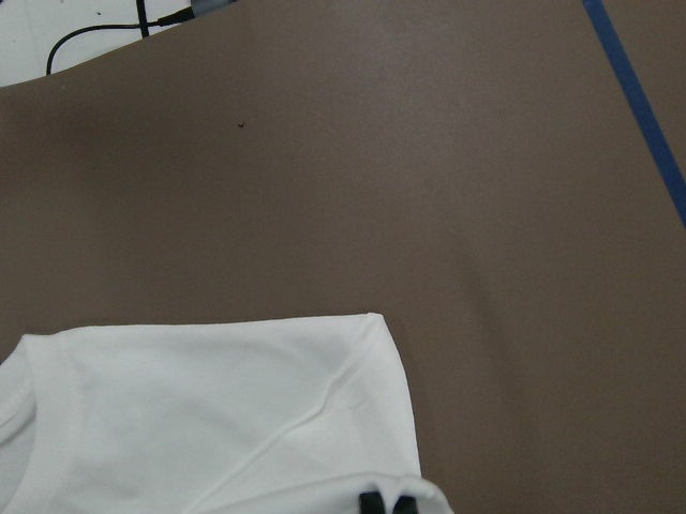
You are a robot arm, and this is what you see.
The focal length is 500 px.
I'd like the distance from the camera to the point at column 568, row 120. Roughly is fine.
It's roughly 0.28 meters from the lens.

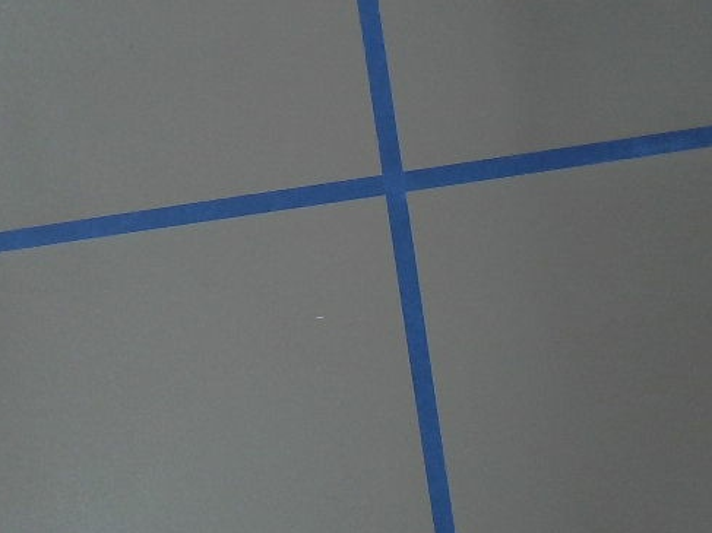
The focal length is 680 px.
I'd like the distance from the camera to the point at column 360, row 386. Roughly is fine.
It's roughly 0.34 meters from the lens.

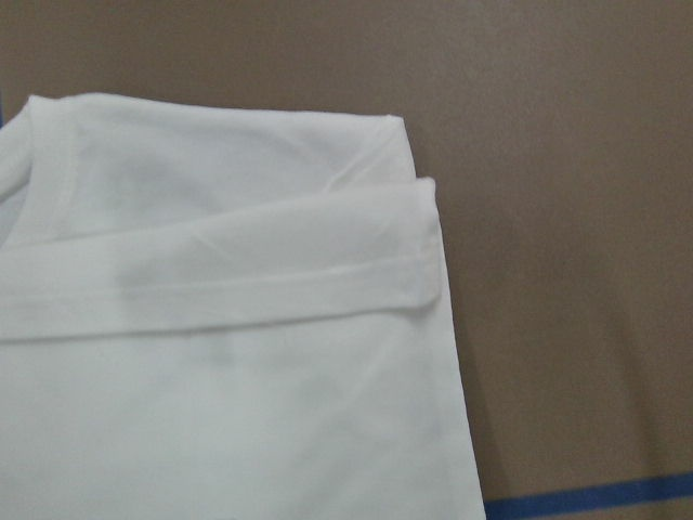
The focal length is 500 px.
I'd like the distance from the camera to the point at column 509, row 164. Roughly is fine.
It's roughly 0.24 meters from the lens.

